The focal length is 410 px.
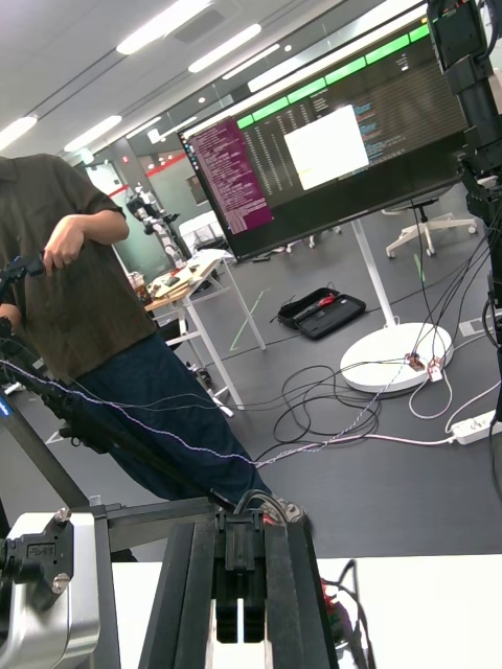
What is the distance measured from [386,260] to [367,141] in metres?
1.440

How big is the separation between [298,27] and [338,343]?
3.636 meters

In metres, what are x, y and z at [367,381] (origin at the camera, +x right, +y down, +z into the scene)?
(0.501, 0.186, 1.683)

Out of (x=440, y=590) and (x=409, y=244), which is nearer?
(x=440, y=590)

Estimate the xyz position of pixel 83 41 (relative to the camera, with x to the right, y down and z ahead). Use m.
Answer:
(-1.304, -2.373, 3.271)

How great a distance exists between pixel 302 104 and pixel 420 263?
1385 mm

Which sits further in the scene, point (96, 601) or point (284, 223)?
point (284, 223)

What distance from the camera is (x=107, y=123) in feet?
15.418

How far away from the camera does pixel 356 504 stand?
1.227 meters

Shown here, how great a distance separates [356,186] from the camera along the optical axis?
1587mm

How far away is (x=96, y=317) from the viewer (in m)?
1.295

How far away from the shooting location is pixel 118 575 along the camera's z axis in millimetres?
565

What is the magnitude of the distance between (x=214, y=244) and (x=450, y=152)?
2.981m

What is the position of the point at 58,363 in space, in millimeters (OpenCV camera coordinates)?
(-612, 90, 1340)

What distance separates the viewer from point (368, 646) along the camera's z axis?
0.352 metres

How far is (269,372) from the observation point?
222.7cm

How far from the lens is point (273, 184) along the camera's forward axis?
1.656 m

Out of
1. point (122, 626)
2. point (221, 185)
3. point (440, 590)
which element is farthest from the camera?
point (221, 185)

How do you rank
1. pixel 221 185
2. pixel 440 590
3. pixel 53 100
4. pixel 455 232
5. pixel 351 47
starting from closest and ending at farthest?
pixel 440 590
pixel 351 47
pixel 221 185
pixel 455 232
pixel 53 100

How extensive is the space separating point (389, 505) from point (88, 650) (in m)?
1.220

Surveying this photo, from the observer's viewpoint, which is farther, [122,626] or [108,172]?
[108,172]

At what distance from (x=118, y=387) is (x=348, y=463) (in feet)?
2.640

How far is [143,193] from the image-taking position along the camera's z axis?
4653mm
